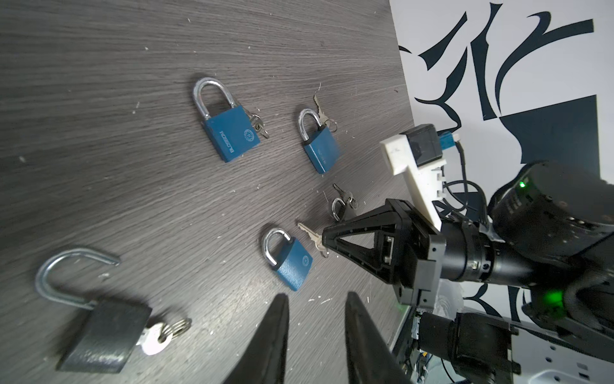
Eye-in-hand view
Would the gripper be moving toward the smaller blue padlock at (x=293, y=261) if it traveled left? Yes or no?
yes
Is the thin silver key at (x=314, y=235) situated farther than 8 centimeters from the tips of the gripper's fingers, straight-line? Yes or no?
yes
